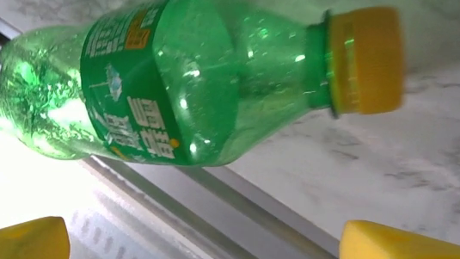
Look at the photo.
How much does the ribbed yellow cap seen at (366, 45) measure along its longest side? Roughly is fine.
3 cm.
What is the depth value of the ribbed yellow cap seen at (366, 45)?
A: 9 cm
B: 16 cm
A
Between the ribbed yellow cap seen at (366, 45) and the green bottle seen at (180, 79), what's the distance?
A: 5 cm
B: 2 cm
A
